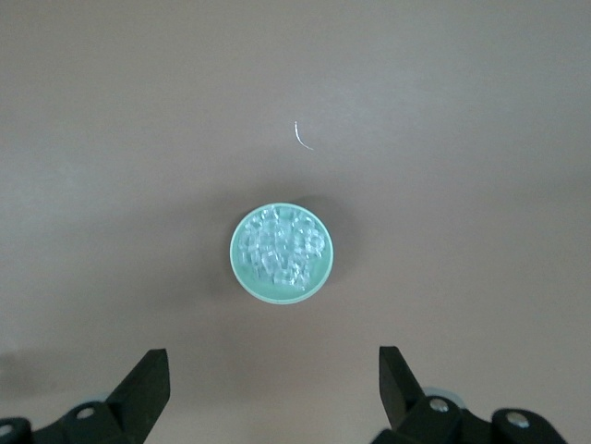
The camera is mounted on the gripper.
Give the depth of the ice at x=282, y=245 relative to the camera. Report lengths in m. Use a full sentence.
In camera coordinates, the ice at x=282, y=245 has a depth of 0.479 m.
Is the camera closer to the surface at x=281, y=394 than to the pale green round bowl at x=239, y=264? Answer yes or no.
no
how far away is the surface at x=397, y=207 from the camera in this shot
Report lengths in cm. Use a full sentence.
Along the camera's viewing axis, the surface at x=397, y=207 is 50.2 cm out.
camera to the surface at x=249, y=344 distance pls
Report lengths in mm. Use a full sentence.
The estimated depth of the surface at x=249, y=344 from the camera is 546 mm.
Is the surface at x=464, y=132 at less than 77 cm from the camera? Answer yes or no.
yes
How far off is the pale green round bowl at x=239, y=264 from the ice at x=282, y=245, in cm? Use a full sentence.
distance from the ice at x=282, y=245 to the pale green round bowl at x=239, y=264 is roughly 6.2 cm
